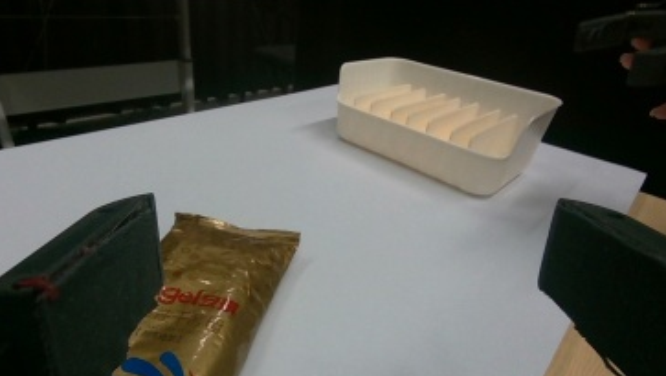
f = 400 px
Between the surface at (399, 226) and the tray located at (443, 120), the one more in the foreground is the surface at (399, 226).
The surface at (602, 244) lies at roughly 7.6 centimetres from the camera.
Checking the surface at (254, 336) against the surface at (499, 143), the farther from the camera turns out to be the surface at (499, 143).
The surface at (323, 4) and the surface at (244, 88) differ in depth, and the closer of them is the surface at (323, 4).
